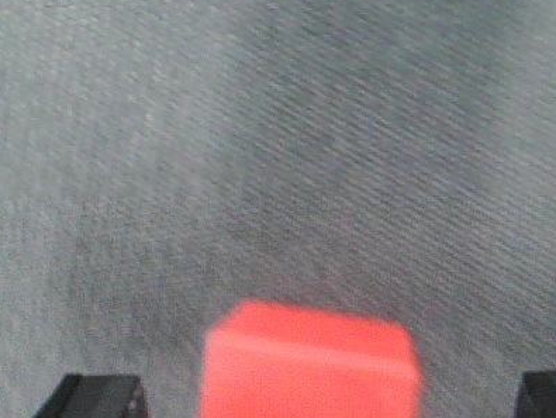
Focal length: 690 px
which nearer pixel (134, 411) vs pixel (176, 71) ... Pixel (134, 411).
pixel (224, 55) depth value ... 13.9 centimetres.
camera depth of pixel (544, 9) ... 13.2 centimetres.
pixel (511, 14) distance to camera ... 13.2 centimetres.
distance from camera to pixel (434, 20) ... 13.4 centimetres.
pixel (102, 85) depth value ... 14.2 centimetres.
